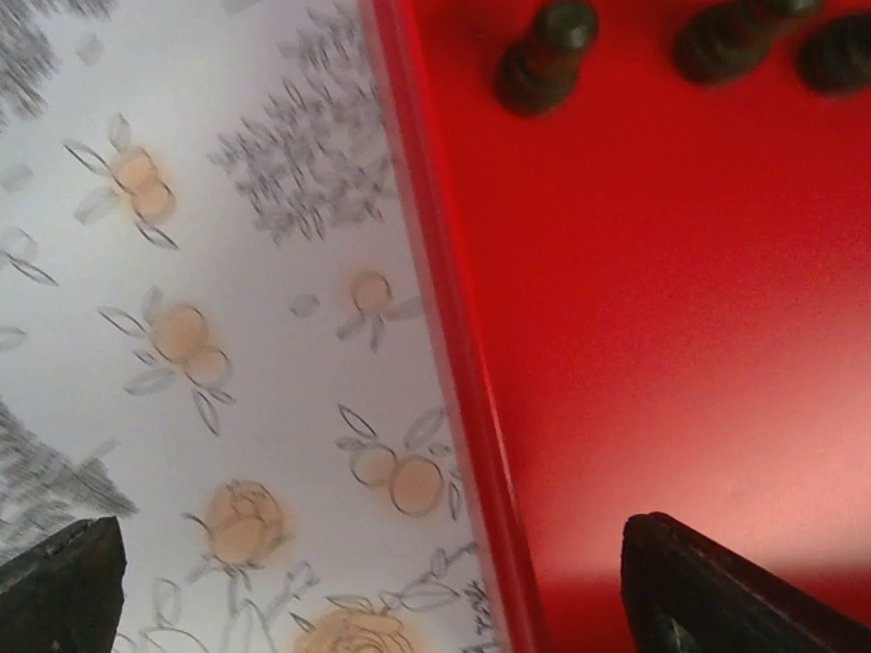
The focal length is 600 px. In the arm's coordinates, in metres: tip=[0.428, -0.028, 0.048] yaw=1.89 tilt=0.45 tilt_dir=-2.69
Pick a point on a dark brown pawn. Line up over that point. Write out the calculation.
Dark brown pawn: pixel (852, 54)
Going straight down, the gripper lands at: (380, 493)
Error right in the picture ≈ 0.094 m
Error up in the picture ≈ 0.087 m
Picture right, in the arm's axes = (cos(yaw), sin(yaw)) = (cos(1.89), sin(1.89)) = (-0.314, 0.949)
Picture up, in the arm's axes = (-sin(yaw), cos(yaw)) = (-0.949, -0.314)
Move = error right × picture right + error up × picture up = 0.094 × (-0.314, 0.949) + 0.087 × (-0.949, -0.314) = (-0.112, 0.062) m
Goal = tip + move = (0.428, -0.028) + (-0.112, 0.062) = (0.316, 0.034) m
Distance to move = √((-0.112)² + 0.062²) = 0.128 m
Lined up before the move (within 0.02 m)? 0.128 ≥ 0.02, so no
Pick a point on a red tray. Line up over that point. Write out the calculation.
Red tray: pixel (681, 236)
Going straight down, the gripper lands at: (380, 493)
Error right in the picture ≈ 0.064 m
Error up in the picture ≈ 0.054 m
Picture right, in the arm's axes = (cos(yaw), sin(yaw)) = (cos(1.89), sin(1.89)) = (-0.314, 0.949)
Picture up, in the arm's axes = (-sin(yaw), cos(yaw)) = (-0.949, -0.314)
Move = error right × picture right + error up × picture up = 0.064 × (-0.314, 0.949) + 0.054 × (-0.949, -0.314) = (-0.071, 0.044) m
Goal = tip + move = (0.428, -0.028) + (-0.071, 0.044) = (0.357, 0.016) m
Distance to move = √((-0.071)² + 0.044²) = 0.084 m
Lined up before the move (within 0.02 m)? 0.084 ≥ 0.02, so no
